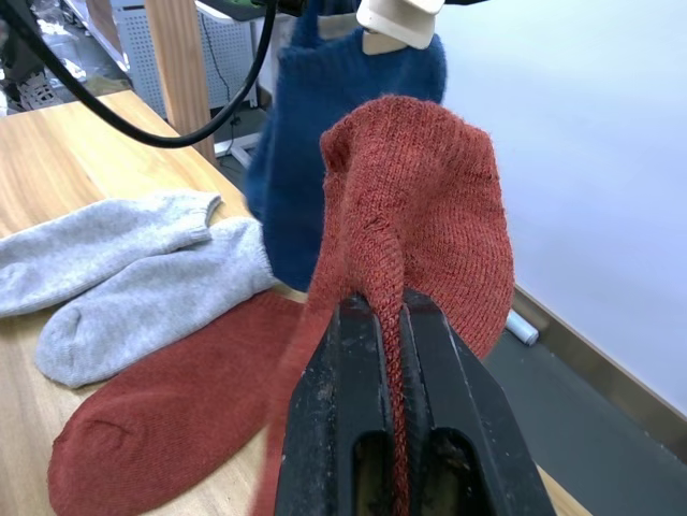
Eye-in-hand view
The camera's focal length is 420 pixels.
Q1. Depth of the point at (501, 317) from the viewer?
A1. 11.1 centimeters

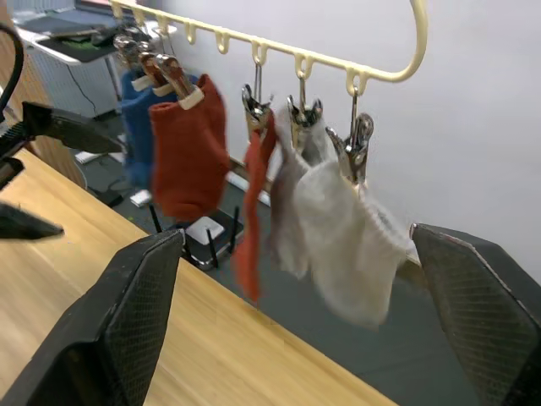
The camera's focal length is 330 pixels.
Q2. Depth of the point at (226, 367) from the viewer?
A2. 35.4 centimeters

